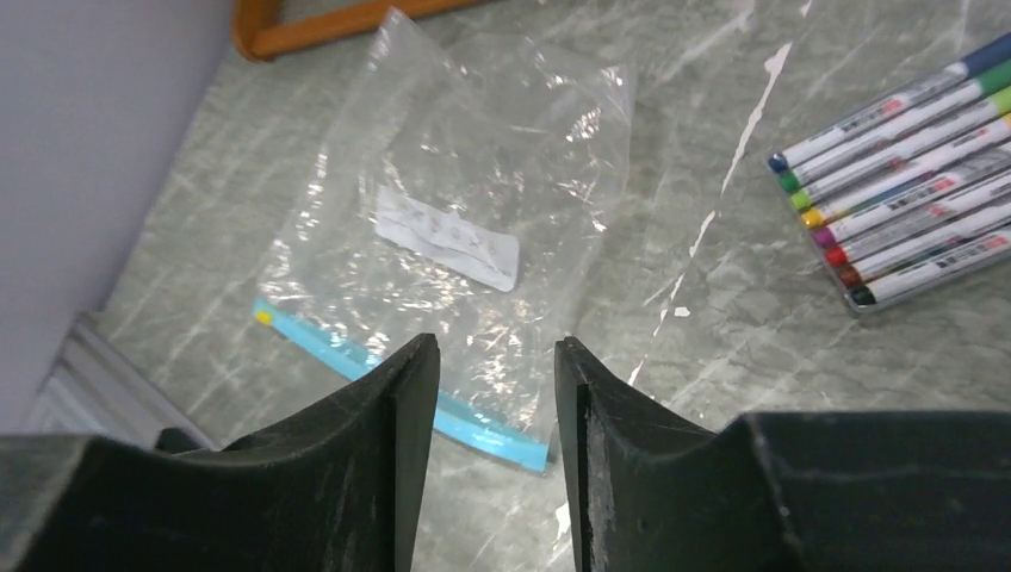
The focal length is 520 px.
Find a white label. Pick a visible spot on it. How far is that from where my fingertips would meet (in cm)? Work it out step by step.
Where the fingertips would meet: pixel (494, 348), depth ≈ 14.9 cm
White label: pixel (478, 250), depth ≈ 36.7 cm
Ahead = object depth - fingertip depth = 36.7 - 14.9 = 21.8 cm
Right of the fingertips ≈ -2.0 cm
Down from the fingertips ≈ -4.2 cm
Total distance = √(ahead² + right² + down²) = √(21.8² + (-2.0)² + (-4.2)²) = 22.3 cm
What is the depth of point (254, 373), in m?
0.428
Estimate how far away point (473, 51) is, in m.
0.402
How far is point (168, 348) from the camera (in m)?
0.475
